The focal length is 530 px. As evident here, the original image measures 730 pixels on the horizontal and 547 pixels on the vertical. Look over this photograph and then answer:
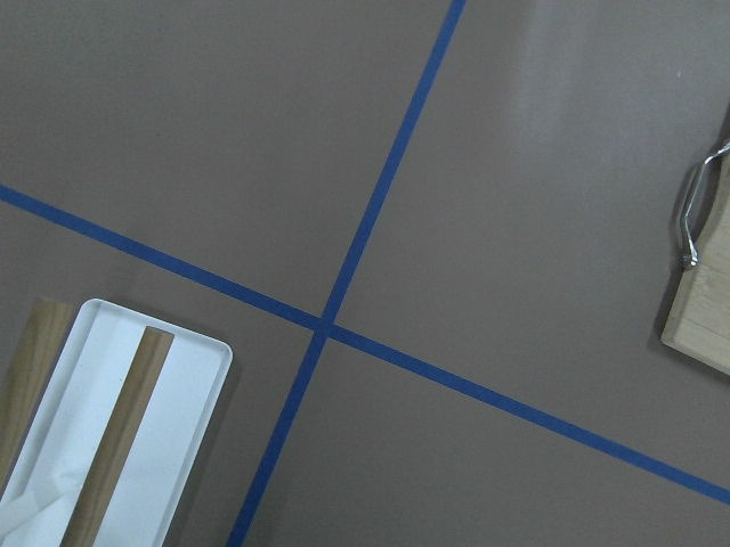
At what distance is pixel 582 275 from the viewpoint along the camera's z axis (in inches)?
15.88

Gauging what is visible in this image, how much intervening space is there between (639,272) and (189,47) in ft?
1.25

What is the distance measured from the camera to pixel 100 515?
0.26 meters

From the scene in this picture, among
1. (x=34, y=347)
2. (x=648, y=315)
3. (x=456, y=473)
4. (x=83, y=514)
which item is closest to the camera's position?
(x=34, y=347)

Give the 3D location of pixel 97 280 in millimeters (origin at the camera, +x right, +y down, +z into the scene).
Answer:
(-185, 3, 367)

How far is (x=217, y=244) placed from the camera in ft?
1.24

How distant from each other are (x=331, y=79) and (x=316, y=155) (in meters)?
0.06

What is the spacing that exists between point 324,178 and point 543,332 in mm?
199

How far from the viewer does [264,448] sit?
1.198 ft

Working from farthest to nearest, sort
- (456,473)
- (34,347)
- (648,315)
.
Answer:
(648,315)
(456,473)
(34,347)

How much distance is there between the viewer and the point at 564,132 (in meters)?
0.41

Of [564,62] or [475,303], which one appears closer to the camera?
[475,303]

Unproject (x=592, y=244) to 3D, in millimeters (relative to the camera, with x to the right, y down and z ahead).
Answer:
(174, -25, 407)

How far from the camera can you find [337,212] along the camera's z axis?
15.33 inches

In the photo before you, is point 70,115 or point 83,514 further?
point 70,115

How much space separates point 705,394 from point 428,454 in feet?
0.72

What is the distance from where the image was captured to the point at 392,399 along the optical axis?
378 mm

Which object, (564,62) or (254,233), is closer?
(254,233)

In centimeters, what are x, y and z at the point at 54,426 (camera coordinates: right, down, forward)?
(-20.6, 10.0, 35.1)

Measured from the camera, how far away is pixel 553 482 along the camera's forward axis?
38.3 centimetres

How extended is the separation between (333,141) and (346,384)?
0.585 ft

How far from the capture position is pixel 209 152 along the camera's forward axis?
0.39 meters

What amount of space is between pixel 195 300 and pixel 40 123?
168 millimetres
